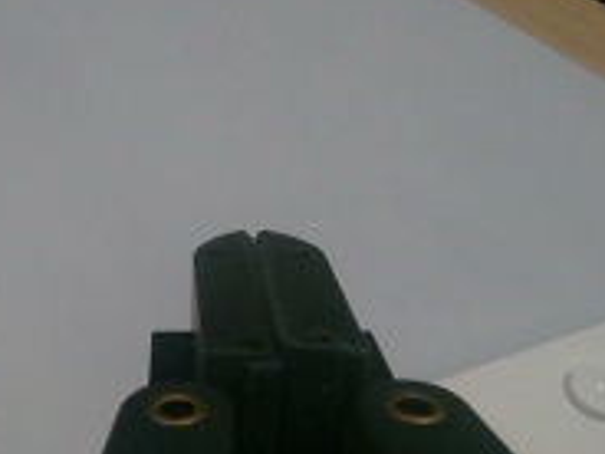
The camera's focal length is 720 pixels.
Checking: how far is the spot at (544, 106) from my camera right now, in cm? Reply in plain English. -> Relative to the camera, the spot at (544, 106) sits at a depth of 32.9 cm.
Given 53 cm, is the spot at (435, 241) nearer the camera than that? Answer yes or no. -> Yes.
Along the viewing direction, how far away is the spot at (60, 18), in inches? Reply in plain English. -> From where the picture was taken, the spot at (60, 18) is about 12.8 in away.
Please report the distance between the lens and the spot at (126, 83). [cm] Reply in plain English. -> From the lens, the spot at (126, 83) is about 29.9 cm away.
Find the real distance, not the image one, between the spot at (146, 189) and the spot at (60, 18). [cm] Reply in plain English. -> In the real scene, the spot at (146, 189) and the spot at (60, 18) are separated by 12.3 cm, point to point.
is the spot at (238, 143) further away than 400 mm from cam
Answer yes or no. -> No.
